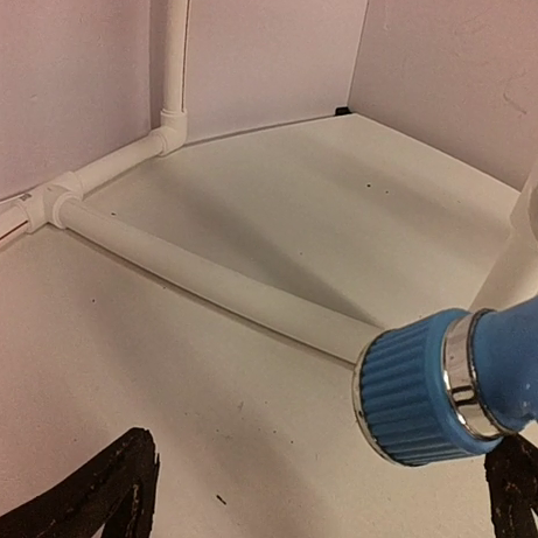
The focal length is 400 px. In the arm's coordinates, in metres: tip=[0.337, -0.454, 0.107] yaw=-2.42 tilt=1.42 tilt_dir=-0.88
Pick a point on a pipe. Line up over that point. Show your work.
Pipe: pixel (292, 316)
Going straight down, the gripper lands: below the image
Error right in the image: about -0.008 m
Error up in the image: about 0.131 m
Image right, in the arm's axes = (cos(yaw), sin(yaw)) = (cos(-2.42), sin(-2.42)) = (-0.751, -0.661)
Image up, in the arm's axes = (-sin(yaw), cos(yaw)) = (0.661, -0.751)
Move = error right * image right + error up * image up = -0.008 * (-0.751, -0.661) + 0.131 * (0.661, -0.751) = (0.093, -0.093) m
Goal = tip + move = (0.337, -0.454) + (0.093, -0.093) = (0.430, -0.547) m
Distance to move = sqrt(0.093^2 + (-0.093)^2) = 0.132 m
Already lined up (within 0.02 m)? 0.132 >= 0.02, so no
